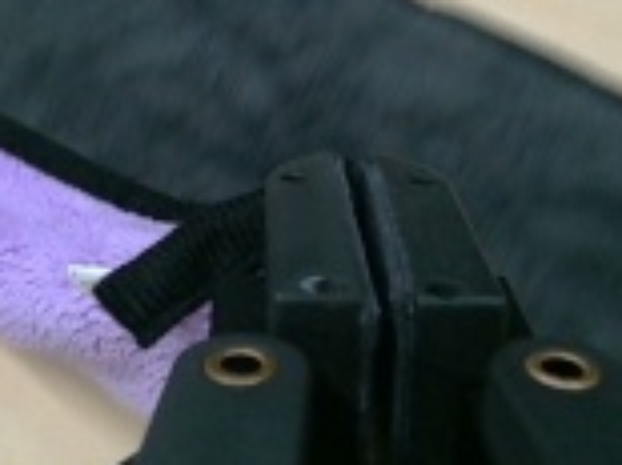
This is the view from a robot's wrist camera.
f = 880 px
**Estimate the camera's range to the black hem at pixel (190, 270).**
5.6 in

**Estimate the camera's range to the spot at pixel (66, 438).**
9.8 in

**Estimate the camera's range to the cloth at pixel (379, 58).**
13.2 in

**Estimate the camera's range to the spot at pixel (543, 182).**
11.3 in

**Estimate the camera's range to the spot at pixel (403, 74).**
12.9 in

**Estimate the camera's range to the spot at pixel (403, 6).**
13.9 in

**Please give distance of the black hem at pixel (190, 270) from the cloth at pixel (379, 58).**
8.4 in

**Which sits closer to the camera, the spot at pixel (74, 30) or the spot at pixel (174, 166), in this frame?**
the spot at pixel (174, 166)

